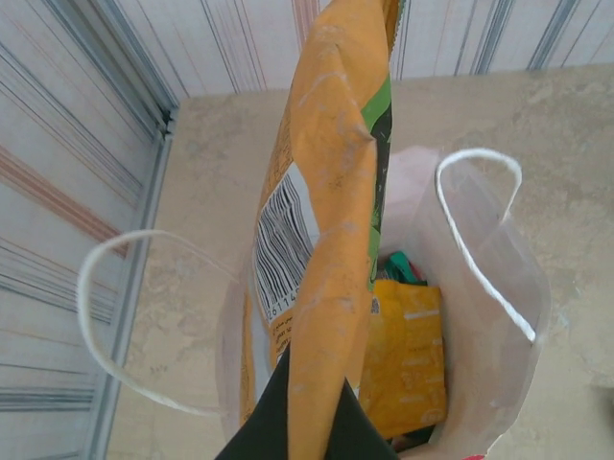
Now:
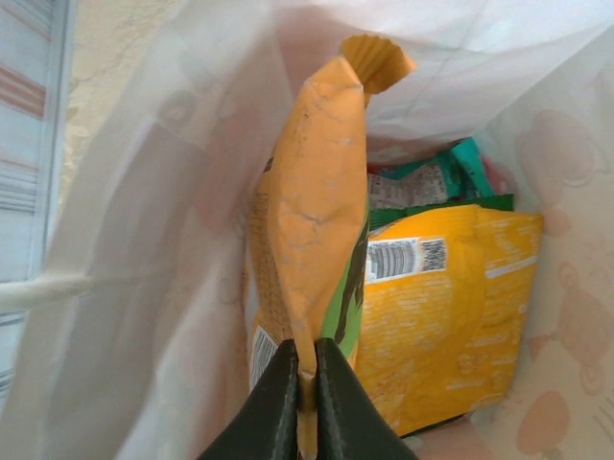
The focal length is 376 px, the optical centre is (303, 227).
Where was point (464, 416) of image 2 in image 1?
[428, 442]
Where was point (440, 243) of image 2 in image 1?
[375, 300]
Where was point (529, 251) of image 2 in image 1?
[431, 306]
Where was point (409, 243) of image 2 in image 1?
hidden
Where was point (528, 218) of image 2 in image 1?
[428, 288]
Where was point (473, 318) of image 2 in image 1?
[401, 343]
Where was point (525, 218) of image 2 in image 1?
[427, 289]
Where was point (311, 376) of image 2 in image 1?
moved
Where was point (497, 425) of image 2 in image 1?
[441, 434]
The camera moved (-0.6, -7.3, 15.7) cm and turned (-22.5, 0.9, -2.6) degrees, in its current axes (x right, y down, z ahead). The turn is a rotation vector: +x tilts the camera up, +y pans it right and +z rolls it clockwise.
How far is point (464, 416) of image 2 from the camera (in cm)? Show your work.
Match in image 1: (428, 442)
Lens distortion: small
With the camera's turn undone = (428, 442) rotated by (22.5, -0.9, 2.6) degrees = (401, 279)
Disparity in y = 279 - 416 = -137 px
Pixels from centre = 279 - 227 = 52 px
Depth = (focal length * move down - pixels from centre * move ahead) / disparity = (376 * (-7.3) - 52 * 15.7) / (-137) = (-2744.8 - 816.4) / (-137) = -3561.2 / (-137) = 26.0 cm
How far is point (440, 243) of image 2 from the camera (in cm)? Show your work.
Match in image 1: (375, 300)
Lens distortion: small
With the camera's turn undone = (375, 300) rotated by (22.5, -0.9, 2.6) degrees = (369, 154)
Disparity in y = 154 - 243 = -89 px
Pixels from centre = 154 - 227 = -73 px
Depth = (focal length * move down - pixels from centre * move ahead) / disparity = (376 * (-7.3) - (-73) * 15.7) / (-89) = (-2744.8 - (-1146.1)) / (-89) = -1598.7 / (-89) = 18.0 cm
